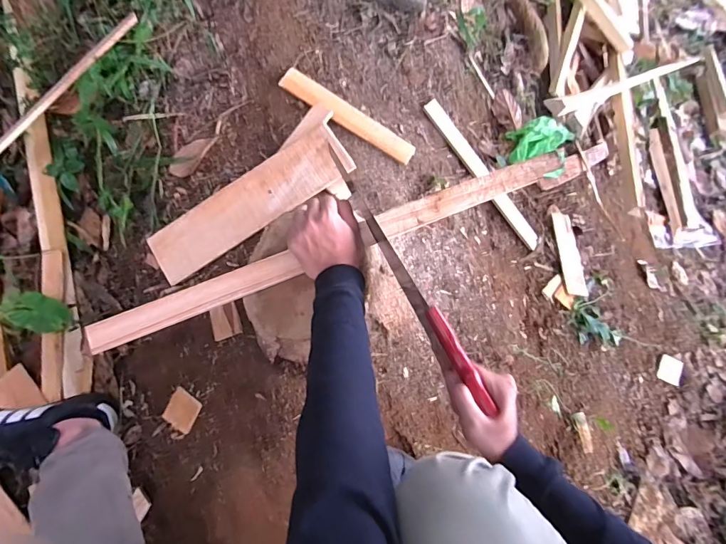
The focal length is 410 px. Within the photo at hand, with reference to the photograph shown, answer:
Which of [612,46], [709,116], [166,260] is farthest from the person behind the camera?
[709,116]

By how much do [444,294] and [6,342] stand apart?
0.91 m

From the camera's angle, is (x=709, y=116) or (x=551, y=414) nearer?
(x=551, y=414)

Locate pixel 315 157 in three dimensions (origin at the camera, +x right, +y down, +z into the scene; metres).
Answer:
(-0.086, -0.209, 0.749)

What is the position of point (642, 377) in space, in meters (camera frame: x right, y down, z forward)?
(0.644, 0.243, 0.947)

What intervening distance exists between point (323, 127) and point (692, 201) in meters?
1.22

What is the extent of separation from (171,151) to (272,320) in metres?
0.45

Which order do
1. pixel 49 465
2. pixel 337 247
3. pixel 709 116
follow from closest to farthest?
pixel 337 247, pixel 49 465, pixel 709 116

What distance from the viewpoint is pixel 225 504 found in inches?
25.41

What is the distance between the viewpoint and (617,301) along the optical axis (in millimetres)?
962

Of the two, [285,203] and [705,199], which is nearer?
[285,203]

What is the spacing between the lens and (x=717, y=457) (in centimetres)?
92.3

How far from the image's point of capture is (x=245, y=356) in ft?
2.28

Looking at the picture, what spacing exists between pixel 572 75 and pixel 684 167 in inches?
20.88

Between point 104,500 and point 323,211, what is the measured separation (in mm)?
505

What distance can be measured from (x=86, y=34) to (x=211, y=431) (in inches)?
31.73

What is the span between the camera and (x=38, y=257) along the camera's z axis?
2.891 ft

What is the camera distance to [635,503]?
83.0cm

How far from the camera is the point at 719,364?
1.01 metres

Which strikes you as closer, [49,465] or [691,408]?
[49,465]

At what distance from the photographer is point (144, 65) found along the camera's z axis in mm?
792

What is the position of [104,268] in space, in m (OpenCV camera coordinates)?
(-0.530, -0.007, 0.845)

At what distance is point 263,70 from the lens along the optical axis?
80.4 centimetres
